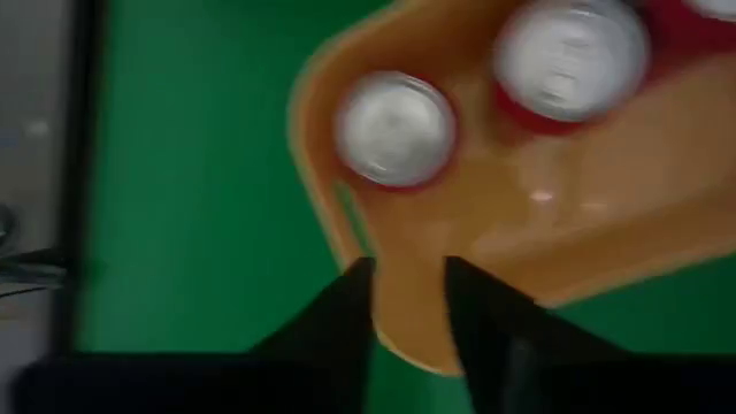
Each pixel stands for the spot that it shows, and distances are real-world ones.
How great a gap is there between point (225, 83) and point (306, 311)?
1.065 feet

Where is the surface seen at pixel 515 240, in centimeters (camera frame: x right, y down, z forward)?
(11.3, 2.4, 29.0)

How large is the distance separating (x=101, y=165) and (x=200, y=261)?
151 millimetres

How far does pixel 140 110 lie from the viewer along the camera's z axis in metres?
0.367

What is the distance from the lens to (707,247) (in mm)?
206

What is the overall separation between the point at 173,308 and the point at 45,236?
155 millimetres

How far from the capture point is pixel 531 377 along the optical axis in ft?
0.189

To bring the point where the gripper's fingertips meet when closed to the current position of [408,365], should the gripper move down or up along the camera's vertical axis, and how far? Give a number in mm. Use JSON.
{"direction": "down", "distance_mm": 115}

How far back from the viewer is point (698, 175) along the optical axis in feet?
0.846

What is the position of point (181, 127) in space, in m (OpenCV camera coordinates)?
(-0.183, -0.080, 0.358)

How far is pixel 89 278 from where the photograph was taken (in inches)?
15.86

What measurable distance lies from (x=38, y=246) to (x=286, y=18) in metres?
0.346

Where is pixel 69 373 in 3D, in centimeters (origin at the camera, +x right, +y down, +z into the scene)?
(-2.9, 1.6, 3.5)

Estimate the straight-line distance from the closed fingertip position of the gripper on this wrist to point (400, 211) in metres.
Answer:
0.196

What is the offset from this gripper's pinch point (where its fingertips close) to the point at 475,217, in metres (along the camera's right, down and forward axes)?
(0.073, -0.013, 0.185)

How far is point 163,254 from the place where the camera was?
377 mm

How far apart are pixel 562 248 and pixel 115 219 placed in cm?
42.7

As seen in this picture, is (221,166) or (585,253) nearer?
(585,253)

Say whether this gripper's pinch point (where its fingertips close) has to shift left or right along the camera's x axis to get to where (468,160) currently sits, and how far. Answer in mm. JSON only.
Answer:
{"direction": "right", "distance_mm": 66}

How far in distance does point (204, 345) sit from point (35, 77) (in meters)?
0.317

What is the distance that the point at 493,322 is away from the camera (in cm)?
7.0

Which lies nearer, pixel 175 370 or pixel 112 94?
pixel 175 370

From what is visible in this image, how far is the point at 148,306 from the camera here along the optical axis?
38.7 centimetres

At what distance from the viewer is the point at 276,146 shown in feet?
1.096

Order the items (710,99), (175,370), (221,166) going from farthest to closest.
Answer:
(221,166) → (710,99) → (175,370)

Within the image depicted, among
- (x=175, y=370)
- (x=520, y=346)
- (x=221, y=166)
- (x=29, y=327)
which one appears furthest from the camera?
(x=29, y=327)

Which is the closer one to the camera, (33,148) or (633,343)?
(633,343)
